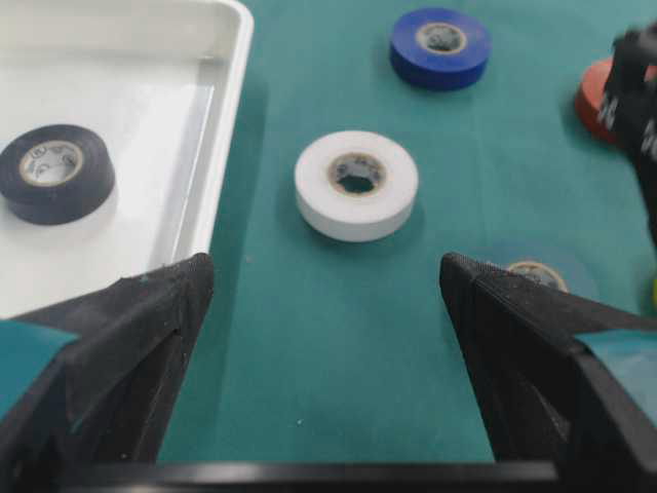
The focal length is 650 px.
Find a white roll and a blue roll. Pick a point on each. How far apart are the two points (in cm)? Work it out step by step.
White roll: at (356, 180), depth ≈ 42.0 cm
Blue roll: at (438, 45), depth ≈ 49.1 cm
Gap in the image plane ≈ 12.6 cm
Depth gap = 49.1 - 42.0 = 7.1 cm
Straight-line distance = sqrt(gap in the image plane^2 + depth gap^2) = sqrt(12.6^2 + 7.1^2) = 14.5 cm
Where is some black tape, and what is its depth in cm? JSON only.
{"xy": [55, 148], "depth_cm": 40.5}
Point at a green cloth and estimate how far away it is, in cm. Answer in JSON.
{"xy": [326, 359], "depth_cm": 35.0}
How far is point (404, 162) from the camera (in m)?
0.408
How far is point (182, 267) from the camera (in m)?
0.147
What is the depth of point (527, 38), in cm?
51.7
